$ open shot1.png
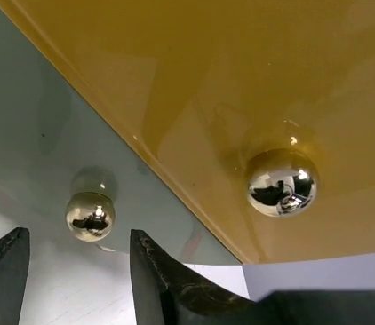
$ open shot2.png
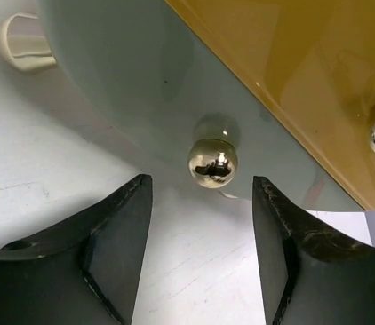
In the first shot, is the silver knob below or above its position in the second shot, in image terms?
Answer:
Below.
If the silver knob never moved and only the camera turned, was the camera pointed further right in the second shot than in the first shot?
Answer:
No.
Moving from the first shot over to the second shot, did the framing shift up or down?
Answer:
Down.
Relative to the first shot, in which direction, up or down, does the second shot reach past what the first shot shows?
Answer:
Down.
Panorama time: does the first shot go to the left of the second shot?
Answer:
No.
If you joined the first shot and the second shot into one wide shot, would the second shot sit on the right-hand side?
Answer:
No.
